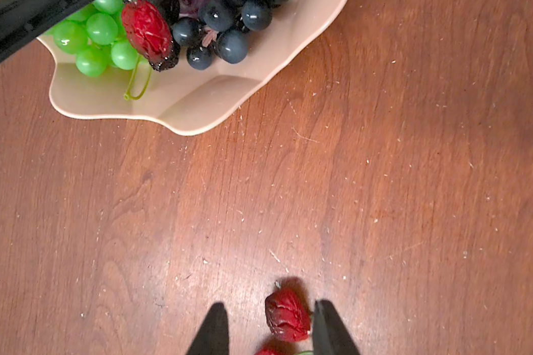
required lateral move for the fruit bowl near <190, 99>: left
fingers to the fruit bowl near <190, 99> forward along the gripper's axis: 0.137 meters
